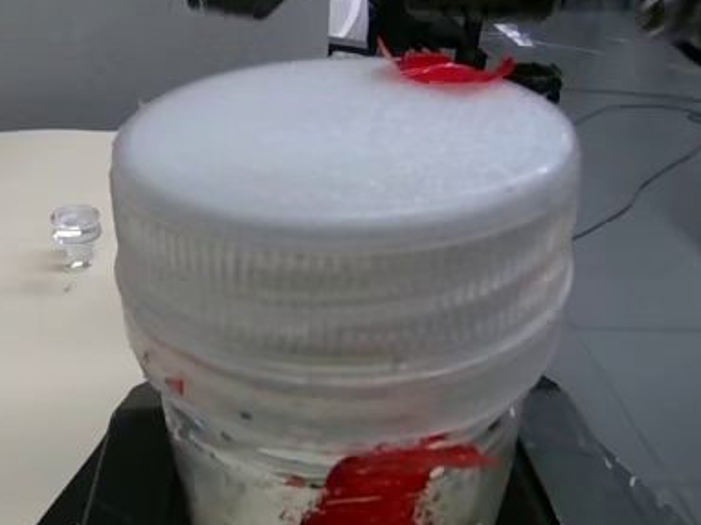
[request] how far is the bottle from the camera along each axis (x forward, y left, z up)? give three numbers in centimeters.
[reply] (5.3, -0.6, -0.3)
